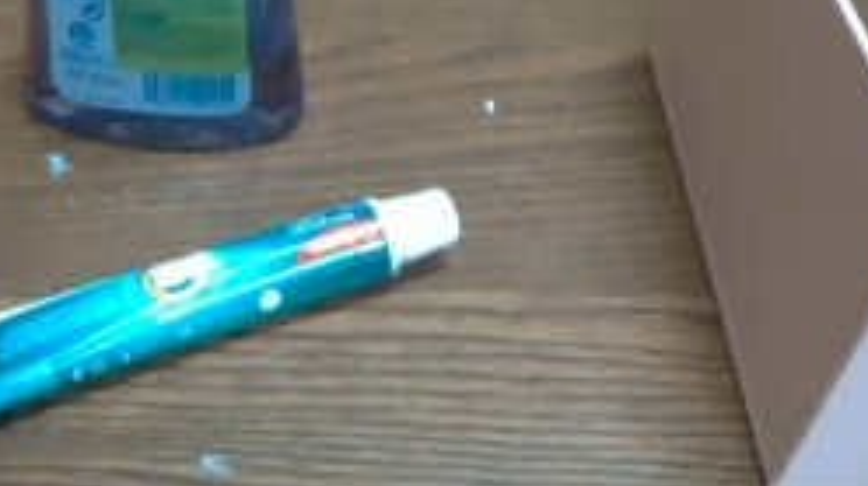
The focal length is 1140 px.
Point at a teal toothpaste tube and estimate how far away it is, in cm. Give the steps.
Location: (50, 347)
Endpoints: (152, 266), (184, 351)
Size in pixels = √((184 - 152)² + (351 - 266)²) = 91 px
True size ≈ 2.3 cm
Distance from the camera = focal length · true size / size in pixels = 1140 · 2.3 / 91 = 28.8 cm
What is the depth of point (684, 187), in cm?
36.3
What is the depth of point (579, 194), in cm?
35.4
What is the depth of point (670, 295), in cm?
32.7
